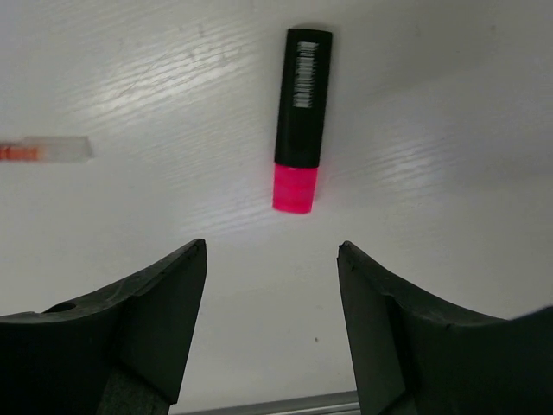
Question: Depth of the pink marker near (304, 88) from the viewer?
Answer: Maybe 17.9 centimeters.

Question: lateral offset of the pink marker from the gripper fingers?
Answer: It comes to 1.6 centimeters to the right.

